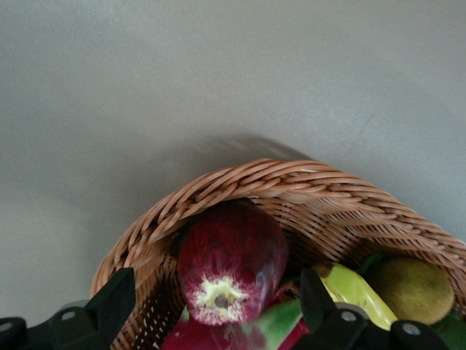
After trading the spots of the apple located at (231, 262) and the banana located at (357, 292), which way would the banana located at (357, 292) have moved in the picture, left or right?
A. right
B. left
B
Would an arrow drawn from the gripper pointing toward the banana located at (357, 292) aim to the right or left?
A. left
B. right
B
